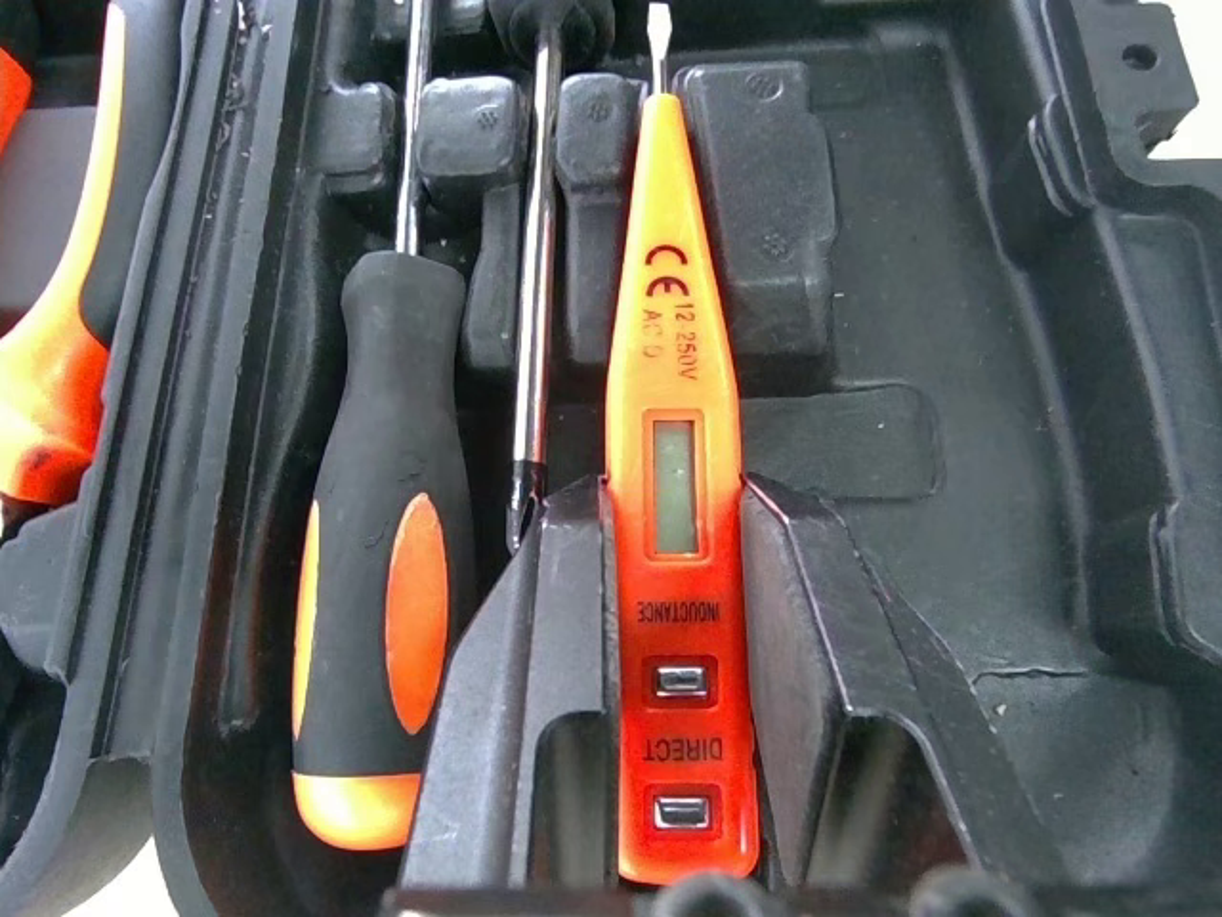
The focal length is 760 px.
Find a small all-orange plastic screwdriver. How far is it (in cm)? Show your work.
Pixel: (690, 807)
Endpoints: (608, 445), (740, 441)
Apparent span = √((740 − 608)² + (445 − 441)²) = 132 px
Physical span ≈ 1.6 cm
Depth = focal length × physical span / apparent span = 760 × 1.6 / 132 = 9.2 cm
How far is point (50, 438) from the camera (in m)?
0.109
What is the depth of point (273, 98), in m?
0.121
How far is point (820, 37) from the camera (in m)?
0.139
